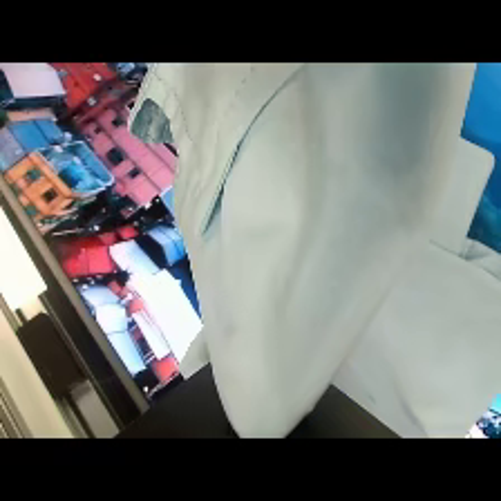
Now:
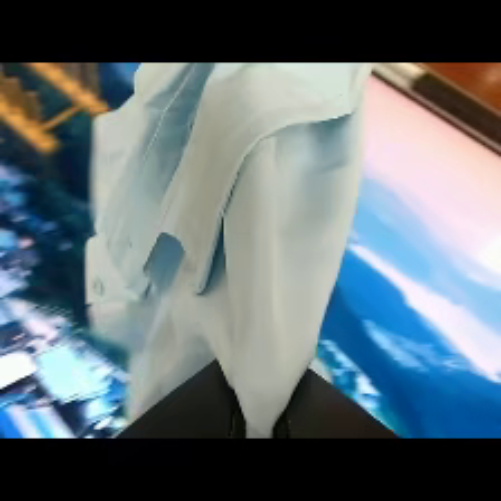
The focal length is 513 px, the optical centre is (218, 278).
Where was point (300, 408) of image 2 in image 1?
on the gripper
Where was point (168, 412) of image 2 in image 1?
on the gripper
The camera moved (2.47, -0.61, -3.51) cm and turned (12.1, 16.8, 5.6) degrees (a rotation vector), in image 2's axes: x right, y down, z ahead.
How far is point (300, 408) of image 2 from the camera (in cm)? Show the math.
Match in image 1: it moves with the camera, so can't triangulate
Depth by eye ≈ 12.1 cm
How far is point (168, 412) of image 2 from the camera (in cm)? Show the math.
Match in image 1: it moves with the camera, so can't triangulate
Depth by eye ≈ 11.4 cm
